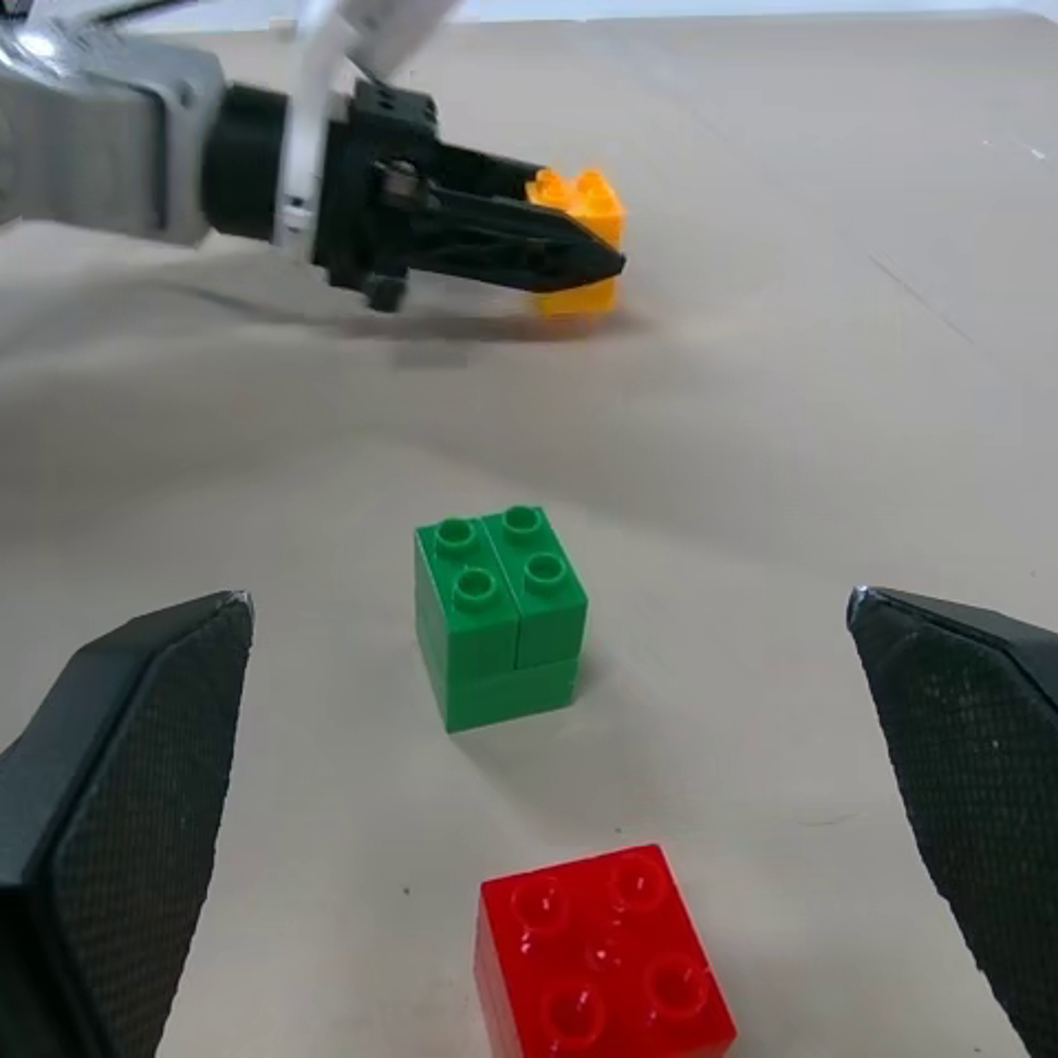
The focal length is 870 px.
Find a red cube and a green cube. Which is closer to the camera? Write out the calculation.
Red cube: at (591, 959), depth ≈ 12.6 cm
Green cube: at (547, 589), depth ≈ 17.9 cm
Comparison: 12.6 < 17.9
Answer: red cube
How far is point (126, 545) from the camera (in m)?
0.233
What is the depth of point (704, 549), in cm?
23.7
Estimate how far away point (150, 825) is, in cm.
7.1
